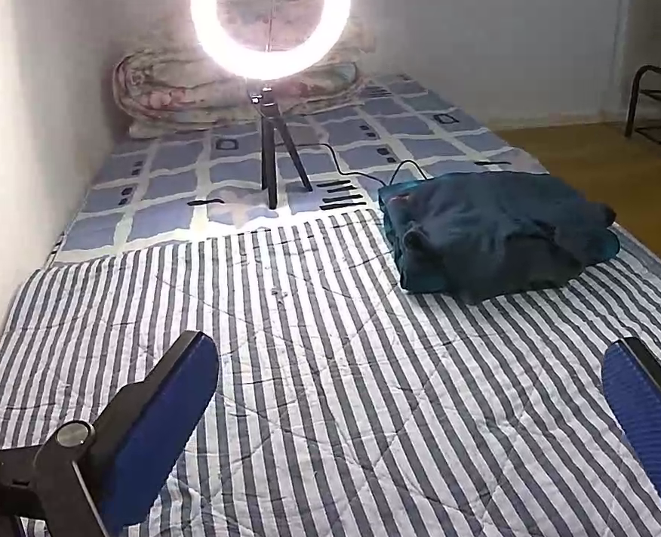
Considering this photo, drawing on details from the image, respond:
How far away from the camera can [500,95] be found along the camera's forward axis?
191.9 centimetres

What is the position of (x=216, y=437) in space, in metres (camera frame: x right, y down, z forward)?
(-0.120, 0.172, 0.443)

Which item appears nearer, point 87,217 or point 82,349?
point 82,349

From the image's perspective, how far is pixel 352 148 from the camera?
1.060m

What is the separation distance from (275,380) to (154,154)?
2.822 feet

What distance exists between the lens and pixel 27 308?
635 mm

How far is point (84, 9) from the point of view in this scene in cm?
96.7

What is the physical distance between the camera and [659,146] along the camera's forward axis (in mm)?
1869

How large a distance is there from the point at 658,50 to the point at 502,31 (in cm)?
104.9

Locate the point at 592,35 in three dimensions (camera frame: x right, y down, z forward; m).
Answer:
(1.266, -1.128, 1.804)

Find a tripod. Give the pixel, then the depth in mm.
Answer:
(270, 12), 708 mm

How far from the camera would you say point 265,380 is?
1.659 feet

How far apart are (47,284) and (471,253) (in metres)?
0.670

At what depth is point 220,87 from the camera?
1.226 metres

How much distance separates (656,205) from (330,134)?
4.251ft

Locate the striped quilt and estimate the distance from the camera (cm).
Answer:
[329, 408], 46.7 cm

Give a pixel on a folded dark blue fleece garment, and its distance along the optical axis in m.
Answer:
[495, 231], 0.574 m

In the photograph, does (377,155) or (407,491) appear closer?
(407,491)

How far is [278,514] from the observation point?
1.216 feet

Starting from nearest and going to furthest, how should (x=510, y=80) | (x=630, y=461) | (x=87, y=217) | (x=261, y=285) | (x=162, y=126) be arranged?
(x=630, y=461)
(x=261, y=285)
(x=87, y=217)
(x=162, y=126)
(x=510, y=80)
